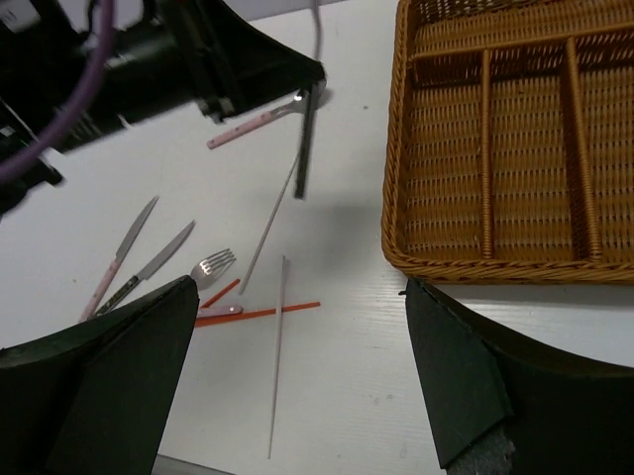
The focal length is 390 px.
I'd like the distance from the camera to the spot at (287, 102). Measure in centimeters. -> 58.9 centimeters
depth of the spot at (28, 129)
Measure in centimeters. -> 24.0 centimeters
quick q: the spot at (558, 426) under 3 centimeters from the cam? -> no
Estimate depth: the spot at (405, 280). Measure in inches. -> 17.4 inches
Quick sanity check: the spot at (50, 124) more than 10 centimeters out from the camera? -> yes
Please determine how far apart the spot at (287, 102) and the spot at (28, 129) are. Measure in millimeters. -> 401 millimeters
